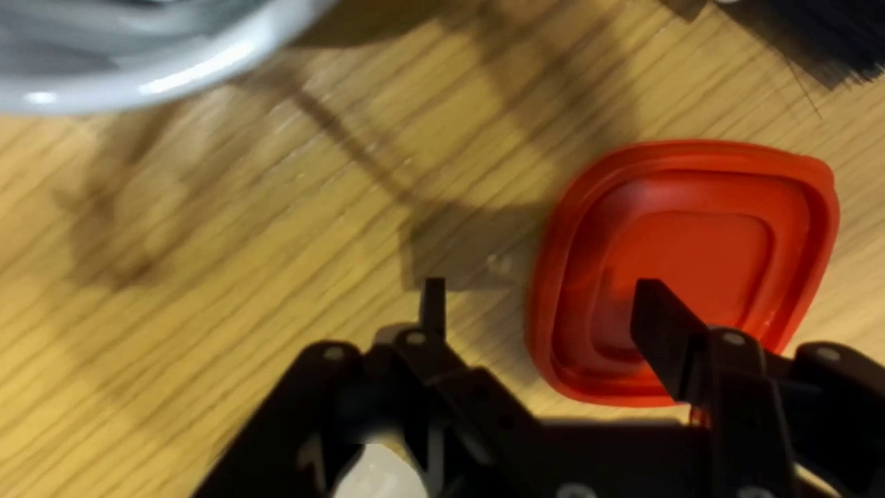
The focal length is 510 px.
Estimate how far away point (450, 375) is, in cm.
10.0
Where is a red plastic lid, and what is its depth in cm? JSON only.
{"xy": [698, 256], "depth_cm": 19.8}
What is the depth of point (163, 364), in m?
0.193
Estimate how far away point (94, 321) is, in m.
0.181
